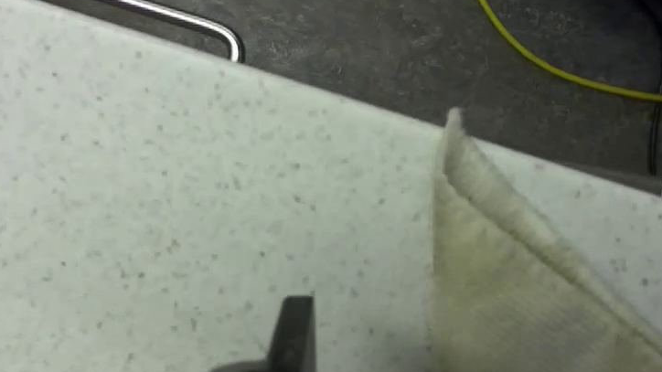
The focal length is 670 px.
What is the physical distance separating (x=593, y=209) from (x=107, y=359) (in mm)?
155

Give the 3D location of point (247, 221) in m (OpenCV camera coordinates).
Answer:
(-0.025, 0.011, 0.201)

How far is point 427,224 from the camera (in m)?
0.192

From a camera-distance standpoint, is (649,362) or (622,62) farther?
(622,62)

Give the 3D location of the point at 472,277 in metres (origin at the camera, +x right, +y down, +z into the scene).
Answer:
(0.038, 0.024, 0.176)

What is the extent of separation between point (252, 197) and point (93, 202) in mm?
50

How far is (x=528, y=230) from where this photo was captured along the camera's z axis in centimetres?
18.5

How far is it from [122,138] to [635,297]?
0.157m

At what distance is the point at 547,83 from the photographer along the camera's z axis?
38.41 inches

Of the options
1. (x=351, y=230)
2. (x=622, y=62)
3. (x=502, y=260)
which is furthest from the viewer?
(x=622, y=62)

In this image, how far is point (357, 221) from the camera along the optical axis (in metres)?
0.195

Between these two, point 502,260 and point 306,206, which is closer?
point 502,260

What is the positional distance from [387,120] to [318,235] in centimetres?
3.9

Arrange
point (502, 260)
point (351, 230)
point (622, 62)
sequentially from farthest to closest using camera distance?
point (622, 62) → point (351, 230) → point (502, 260)

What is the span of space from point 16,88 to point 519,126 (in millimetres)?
864

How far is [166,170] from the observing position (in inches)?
8.01

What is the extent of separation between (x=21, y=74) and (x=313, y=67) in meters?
0.853

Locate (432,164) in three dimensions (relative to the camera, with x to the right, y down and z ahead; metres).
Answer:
(0.029, -0.006, 0.191)

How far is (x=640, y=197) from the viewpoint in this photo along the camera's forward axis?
18.4 cm

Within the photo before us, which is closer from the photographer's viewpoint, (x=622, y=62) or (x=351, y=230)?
(x=351, y=230)

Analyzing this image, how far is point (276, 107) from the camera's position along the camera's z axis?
197mm

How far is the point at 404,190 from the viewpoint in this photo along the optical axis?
19.3 centimetres

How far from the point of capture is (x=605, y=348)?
0.594 ft
